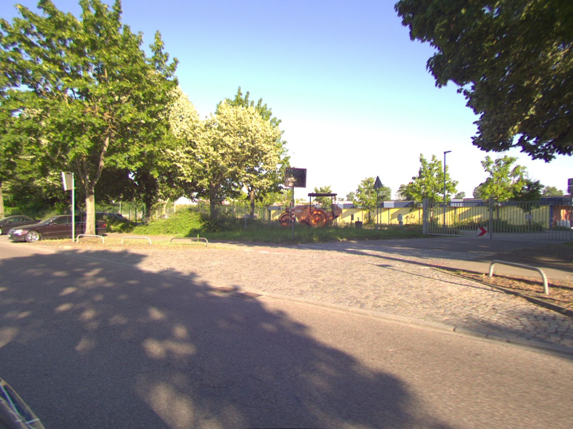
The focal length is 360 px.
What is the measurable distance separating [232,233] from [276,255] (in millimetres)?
10414

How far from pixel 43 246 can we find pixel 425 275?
1802cm

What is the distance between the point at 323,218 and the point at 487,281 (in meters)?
17.1

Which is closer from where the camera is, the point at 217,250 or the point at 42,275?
the point at 42,275

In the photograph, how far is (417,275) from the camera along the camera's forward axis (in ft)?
28.0

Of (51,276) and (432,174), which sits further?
(432,174)

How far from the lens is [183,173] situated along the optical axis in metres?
24.6

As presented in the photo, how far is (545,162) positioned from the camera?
1688 cm

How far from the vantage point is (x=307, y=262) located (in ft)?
37.4

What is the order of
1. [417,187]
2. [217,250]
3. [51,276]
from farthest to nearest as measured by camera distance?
[417,187], [217,250], [51,276]

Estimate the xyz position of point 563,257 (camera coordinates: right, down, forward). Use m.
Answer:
(8.76, 1.32, 11.32)

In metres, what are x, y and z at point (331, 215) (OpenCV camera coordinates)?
(3.11, 0.08, 24.63)

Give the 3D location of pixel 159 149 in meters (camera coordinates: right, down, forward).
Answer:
(-6.65, -3.31, 18.73)

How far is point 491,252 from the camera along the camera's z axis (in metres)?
13.7

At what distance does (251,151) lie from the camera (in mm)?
28409

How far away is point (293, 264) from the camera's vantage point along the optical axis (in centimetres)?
1081

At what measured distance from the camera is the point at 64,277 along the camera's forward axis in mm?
9040

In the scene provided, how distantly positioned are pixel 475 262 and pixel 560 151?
963cm

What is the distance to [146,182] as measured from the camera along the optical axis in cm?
3092

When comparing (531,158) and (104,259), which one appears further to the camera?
(531,158)

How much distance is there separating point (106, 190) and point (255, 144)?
1407 cm

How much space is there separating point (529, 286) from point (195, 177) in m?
22.2

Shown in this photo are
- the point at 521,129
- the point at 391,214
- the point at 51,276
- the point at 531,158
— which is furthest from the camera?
the point at 391,214
